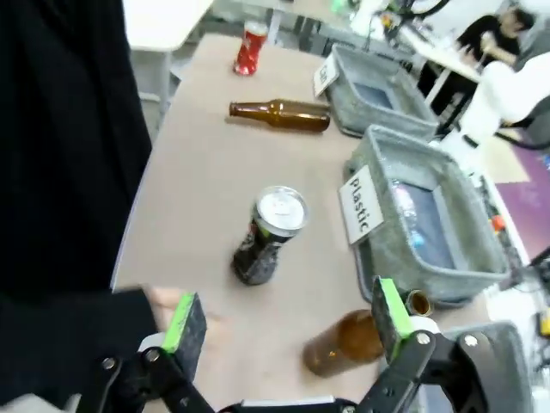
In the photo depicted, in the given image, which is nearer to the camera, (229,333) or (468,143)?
(229,333)

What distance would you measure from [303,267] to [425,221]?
0.857 ft

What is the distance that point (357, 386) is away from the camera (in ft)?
1.101

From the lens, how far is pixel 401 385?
2.91 inches

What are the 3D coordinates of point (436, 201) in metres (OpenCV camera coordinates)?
(0.317, -0.019, 0.560)

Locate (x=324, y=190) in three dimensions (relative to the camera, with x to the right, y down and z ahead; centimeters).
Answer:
(8.2, -3.5, 51.8)

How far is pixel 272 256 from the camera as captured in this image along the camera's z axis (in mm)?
357

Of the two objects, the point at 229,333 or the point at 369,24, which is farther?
the point at 369,24

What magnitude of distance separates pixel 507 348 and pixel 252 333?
1.269 feet

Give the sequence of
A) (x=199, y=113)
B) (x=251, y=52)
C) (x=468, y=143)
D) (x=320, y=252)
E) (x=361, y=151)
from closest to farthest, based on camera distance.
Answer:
1. (x=320, y=252)
2. (x=361, y=151)
3. (x=199, y=113)
4. (x=251, y=52)
5. (x=468, y=143)

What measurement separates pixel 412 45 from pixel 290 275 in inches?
71.69

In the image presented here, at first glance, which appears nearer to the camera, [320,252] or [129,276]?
[129,276]

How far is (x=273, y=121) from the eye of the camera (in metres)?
0.564

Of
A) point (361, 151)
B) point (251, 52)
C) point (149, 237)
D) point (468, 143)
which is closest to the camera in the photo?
point (149, 237)

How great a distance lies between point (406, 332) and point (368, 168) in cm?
39.4

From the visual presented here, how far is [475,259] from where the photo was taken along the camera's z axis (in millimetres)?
458

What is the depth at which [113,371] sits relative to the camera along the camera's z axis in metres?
0.084

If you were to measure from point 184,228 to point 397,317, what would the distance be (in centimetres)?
34.8

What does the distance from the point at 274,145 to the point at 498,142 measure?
0.952 metres

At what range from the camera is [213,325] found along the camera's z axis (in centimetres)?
34.5

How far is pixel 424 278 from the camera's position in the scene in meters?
0.342

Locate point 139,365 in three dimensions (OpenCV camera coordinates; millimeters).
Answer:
(-47, 54, 93)

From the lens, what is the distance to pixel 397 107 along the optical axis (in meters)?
0.759
